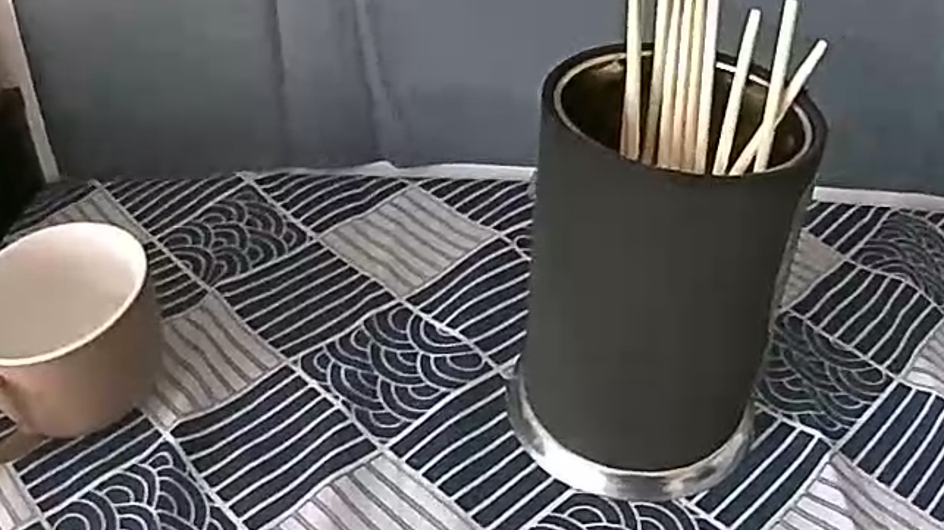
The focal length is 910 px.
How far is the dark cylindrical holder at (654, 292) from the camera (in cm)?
35.3
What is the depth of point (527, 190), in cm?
55.3
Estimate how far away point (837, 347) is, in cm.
47.3
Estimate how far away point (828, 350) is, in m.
0.471
